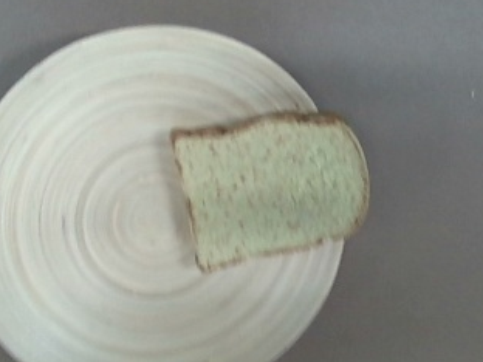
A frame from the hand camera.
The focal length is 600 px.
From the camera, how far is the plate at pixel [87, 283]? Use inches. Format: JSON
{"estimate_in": 19.1}
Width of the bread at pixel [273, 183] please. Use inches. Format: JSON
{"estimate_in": 5.5}
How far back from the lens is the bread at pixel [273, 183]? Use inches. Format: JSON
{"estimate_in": 18.3}
